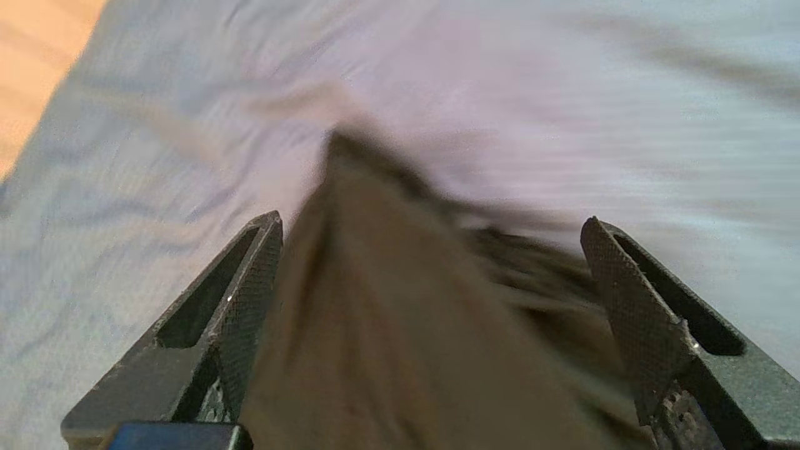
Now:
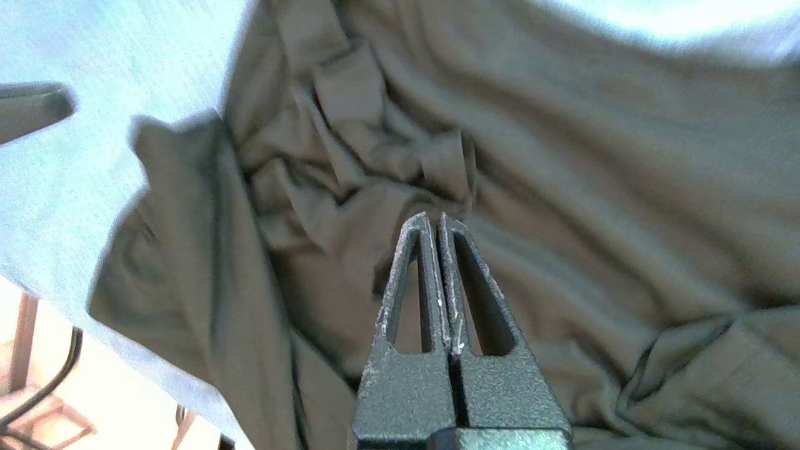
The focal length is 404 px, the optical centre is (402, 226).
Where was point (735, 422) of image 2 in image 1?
out of view
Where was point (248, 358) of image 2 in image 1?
out of view
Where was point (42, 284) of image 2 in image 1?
out of view
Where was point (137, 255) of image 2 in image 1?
out of view
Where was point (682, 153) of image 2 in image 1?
out of view
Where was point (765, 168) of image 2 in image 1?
out of view
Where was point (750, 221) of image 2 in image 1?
out of view
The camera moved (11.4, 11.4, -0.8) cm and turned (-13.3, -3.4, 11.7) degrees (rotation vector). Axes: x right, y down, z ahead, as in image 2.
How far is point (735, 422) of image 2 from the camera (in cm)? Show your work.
In image 1: out of view, so can't triangulate
Estimated depth ≈ 18.4 cm
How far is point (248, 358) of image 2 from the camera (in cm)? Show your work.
In image 1: out of view, so can't triangulate
Estimated depth ≈ 25.3 cm
